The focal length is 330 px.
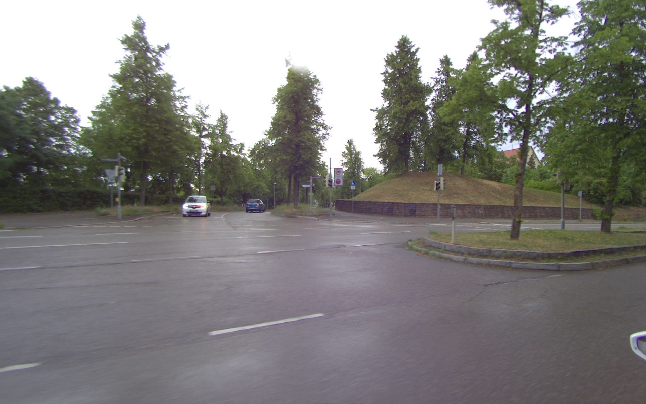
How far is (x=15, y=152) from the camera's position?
19.5 metres

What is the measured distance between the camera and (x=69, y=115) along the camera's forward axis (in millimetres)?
26380

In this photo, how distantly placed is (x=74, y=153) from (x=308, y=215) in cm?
1872

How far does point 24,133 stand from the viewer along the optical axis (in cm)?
1982

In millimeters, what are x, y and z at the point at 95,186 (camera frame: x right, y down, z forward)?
(-19146, -1467, 27609)

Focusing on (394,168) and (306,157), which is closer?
(306,157)

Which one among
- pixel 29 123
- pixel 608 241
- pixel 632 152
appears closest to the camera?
pixel 608 241

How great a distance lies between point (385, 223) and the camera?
66.9ft

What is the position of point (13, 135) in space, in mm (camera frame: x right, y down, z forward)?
(-20038, -4243, 21255)

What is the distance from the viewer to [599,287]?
5986mm

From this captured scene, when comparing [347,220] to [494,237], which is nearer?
[494,237]

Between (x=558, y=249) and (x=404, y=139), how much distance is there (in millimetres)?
32389

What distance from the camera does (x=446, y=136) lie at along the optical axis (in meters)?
35.2

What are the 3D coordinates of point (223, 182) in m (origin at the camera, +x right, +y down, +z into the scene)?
(-13.80, -2.82, 44.88)

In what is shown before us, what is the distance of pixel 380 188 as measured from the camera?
33.5 m

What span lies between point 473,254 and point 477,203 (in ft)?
77.8

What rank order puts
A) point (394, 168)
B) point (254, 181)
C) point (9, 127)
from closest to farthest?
point (9, 127) → point (394, 168) → point (254, 181)

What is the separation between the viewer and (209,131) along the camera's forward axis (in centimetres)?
3966

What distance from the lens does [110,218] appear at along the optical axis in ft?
58.9

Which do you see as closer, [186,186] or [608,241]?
[608,241]

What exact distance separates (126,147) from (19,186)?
6534 millimetres

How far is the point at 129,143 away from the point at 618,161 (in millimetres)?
26043

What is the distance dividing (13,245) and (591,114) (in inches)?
777
